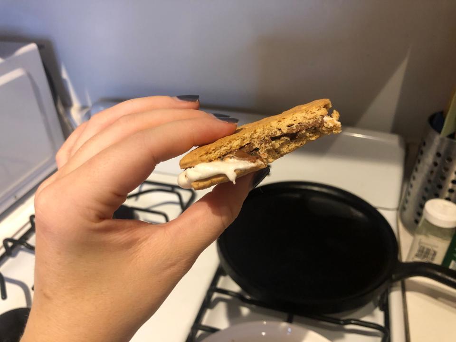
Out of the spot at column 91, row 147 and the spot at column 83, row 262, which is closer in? the spot at column 83, row 262
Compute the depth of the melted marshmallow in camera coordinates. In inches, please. around 7.7 inches
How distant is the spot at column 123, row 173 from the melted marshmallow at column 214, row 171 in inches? around 1.3 inches
